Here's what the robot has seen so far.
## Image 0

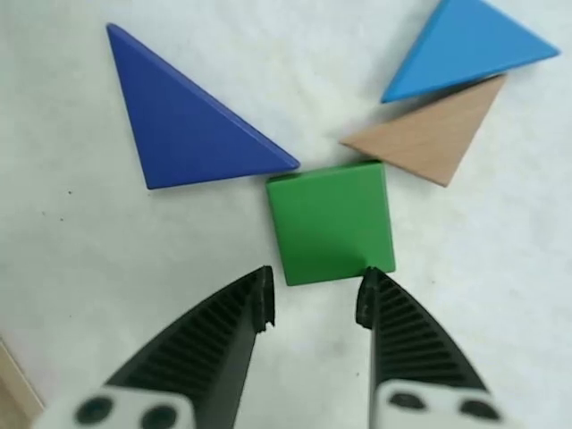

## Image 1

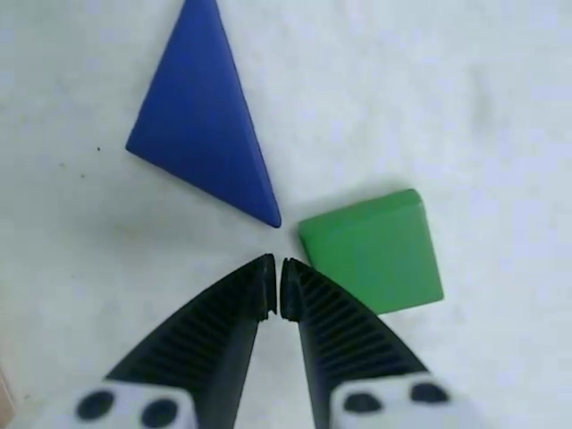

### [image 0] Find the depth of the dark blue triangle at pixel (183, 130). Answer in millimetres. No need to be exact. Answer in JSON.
{"answer_mm": 117}

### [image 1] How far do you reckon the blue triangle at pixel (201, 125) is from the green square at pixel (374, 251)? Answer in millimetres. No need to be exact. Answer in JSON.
{"answer_mm": 59}

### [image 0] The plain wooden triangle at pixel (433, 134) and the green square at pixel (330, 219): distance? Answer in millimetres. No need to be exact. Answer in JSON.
{"answer_mm": 38}

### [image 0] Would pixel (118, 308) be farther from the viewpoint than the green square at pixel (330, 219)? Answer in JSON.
{"answer": true}

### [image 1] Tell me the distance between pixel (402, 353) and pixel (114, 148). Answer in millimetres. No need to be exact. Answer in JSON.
{"answer_mm": 94}

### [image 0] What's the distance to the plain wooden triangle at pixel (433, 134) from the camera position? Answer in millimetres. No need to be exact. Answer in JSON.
{"answer_mm": 112}

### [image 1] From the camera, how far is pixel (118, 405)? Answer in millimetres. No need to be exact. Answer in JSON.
{"answer_mm": 72}

